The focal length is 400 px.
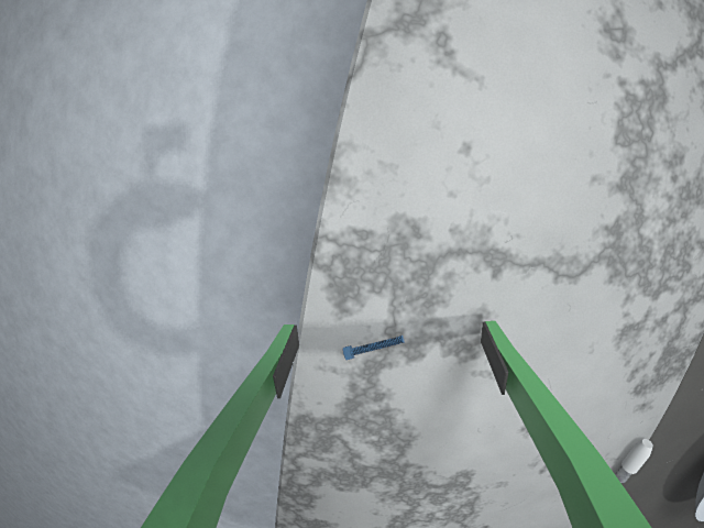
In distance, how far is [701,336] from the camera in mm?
171

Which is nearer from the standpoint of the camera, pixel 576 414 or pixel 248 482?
pixel 576 414

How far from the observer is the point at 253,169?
0.834 meters

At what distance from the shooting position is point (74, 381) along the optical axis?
46.61 inches

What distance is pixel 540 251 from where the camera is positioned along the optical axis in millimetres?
162

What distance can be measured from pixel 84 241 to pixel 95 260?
0.062 meters

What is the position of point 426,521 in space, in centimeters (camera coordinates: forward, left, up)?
(24.9, -5.1, -19.1)

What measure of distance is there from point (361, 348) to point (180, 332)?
980 millimetres

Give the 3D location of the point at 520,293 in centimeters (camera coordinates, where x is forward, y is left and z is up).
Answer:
(17.1, -7.7, -1.3)

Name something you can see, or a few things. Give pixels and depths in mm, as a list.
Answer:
- bolt [371,347]: 184 mm
- plug [634,460]: 200 mm

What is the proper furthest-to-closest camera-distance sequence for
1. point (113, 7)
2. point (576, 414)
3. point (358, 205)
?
point (113, 7)
point (576, 414)
point (358, 205)

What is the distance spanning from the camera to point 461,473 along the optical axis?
0.223 m

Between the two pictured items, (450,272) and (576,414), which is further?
(576,414)

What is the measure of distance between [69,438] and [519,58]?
1991 millimetres

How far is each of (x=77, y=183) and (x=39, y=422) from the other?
1.274 m

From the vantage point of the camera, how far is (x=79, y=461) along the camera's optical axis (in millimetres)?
1421

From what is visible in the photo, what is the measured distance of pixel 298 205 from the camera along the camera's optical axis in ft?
2.811

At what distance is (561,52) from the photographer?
0.128 meters
